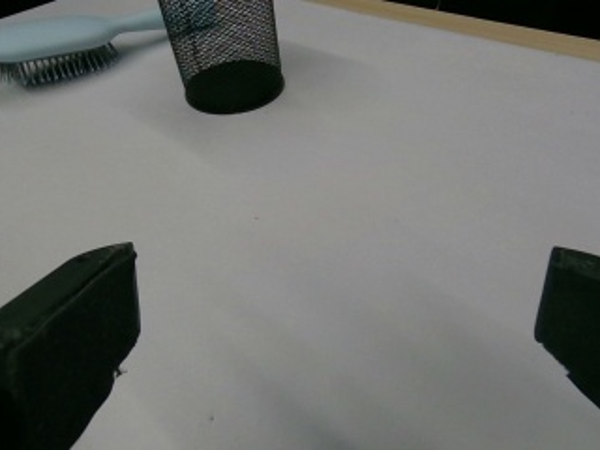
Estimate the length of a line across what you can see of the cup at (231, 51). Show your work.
True size ≈ 7.9 cm
Opposite edges: (176, 59), (278, 45)
Apparent size = √((278 - 176)² + (59 - 45)²) = 103 px
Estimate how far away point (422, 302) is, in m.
0.186
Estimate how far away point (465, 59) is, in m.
0.343
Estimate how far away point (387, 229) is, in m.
0.219
